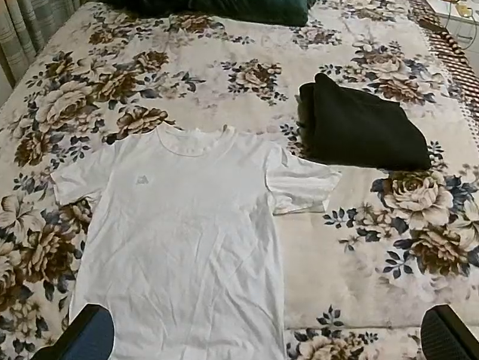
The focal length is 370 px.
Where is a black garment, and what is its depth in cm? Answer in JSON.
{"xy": [347, 125], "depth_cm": 88.1}
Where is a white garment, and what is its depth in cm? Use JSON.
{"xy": [181, 258], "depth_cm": 74.9}
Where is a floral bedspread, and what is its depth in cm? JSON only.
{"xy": [460, 234], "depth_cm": 80.2}
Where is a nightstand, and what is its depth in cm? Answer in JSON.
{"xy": [477, 34], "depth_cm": 160.8}
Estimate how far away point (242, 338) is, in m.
0.686
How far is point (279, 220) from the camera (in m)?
0.817
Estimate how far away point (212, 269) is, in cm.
74.3
